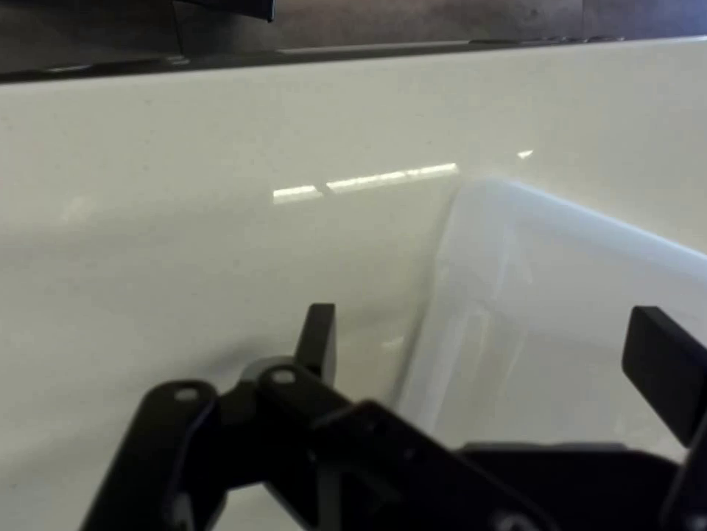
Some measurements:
Going by depth from the camera, is the surface at (611, 370) the nearer one relative to the countertop at (110, 258)?
Nope
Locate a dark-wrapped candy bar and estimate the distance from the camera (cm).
I don't see any dark-wrapped candy bar in this image.
